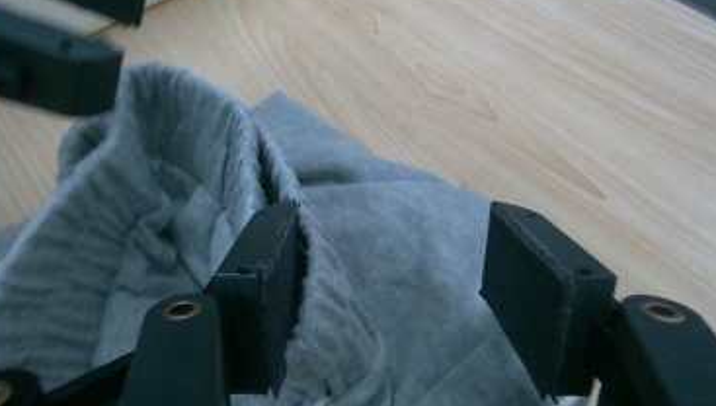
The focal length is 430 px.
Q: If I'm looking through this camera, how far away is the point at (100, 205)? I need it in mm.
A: 166 millimetres.
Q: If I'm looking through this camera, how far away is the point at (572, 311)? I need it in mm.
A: 70 millimetres.
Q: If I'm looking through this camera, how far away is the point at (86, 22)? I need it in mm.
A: 263 millimetres.
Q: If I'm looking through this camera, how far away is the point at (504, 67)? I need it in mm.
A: 270 millimetres.
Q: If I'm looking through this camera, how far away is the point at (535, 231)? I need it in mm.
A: 86 millimetres.
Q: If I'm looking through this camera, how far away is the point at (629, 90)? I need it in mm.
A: 263 millimetres.
